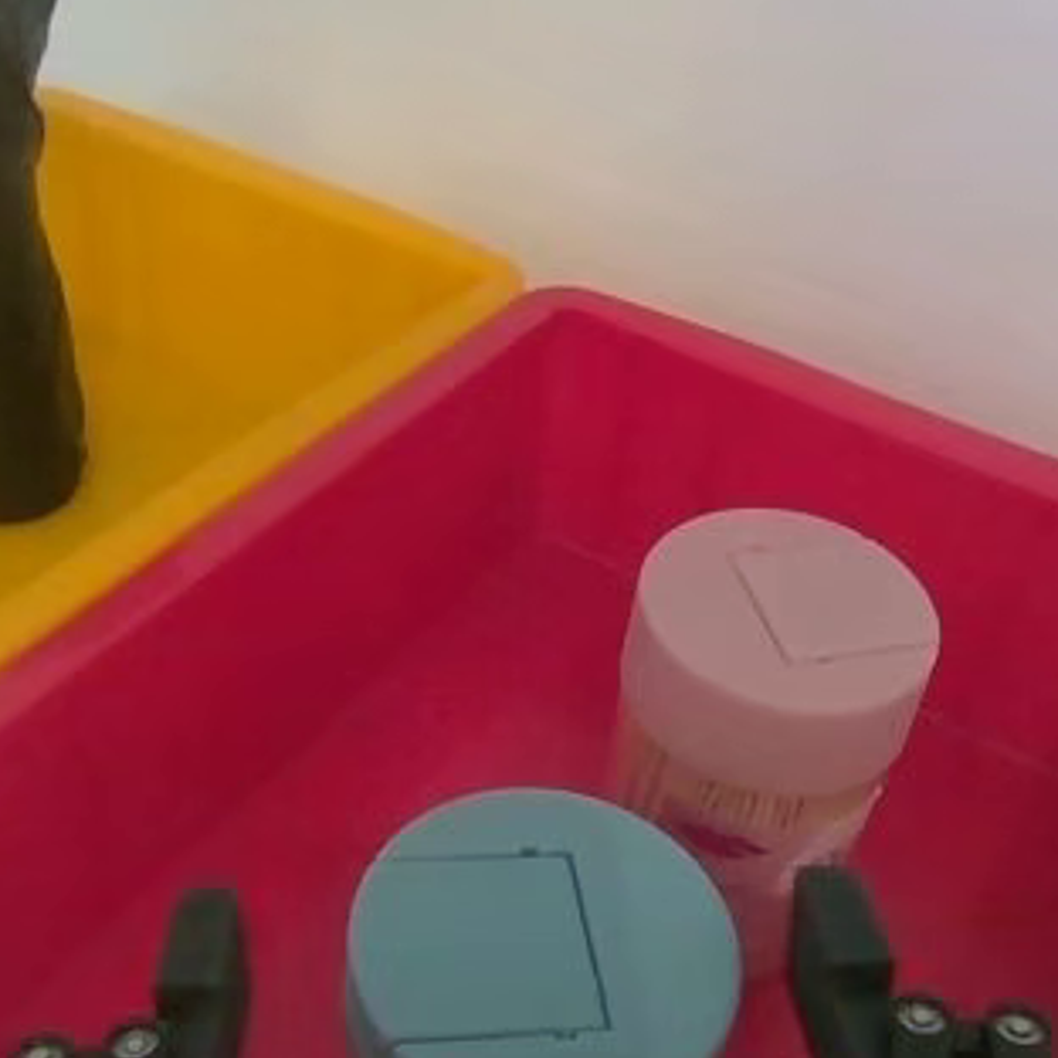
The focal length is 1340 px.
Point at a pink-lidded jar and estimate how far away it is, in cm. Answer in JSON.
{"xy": [781, 635], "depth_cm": 21.6}
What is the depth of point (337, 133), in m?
0.43
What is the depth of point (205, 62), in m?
0.45
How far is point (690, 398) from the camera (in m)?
0.31
